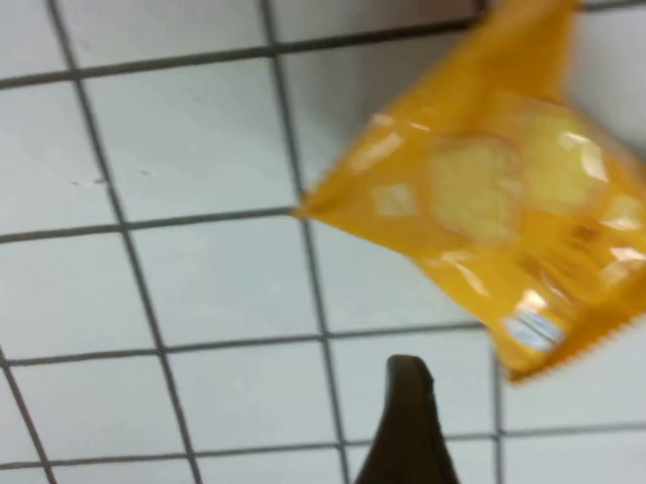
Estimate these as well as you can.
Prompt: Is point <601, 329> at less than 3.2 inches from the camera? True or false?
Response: False.

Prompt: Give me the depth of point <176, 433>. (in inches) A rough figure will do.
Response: About 8 inches.

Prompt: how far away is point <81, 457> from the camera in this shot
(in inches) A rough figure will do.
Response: About 8 inches.

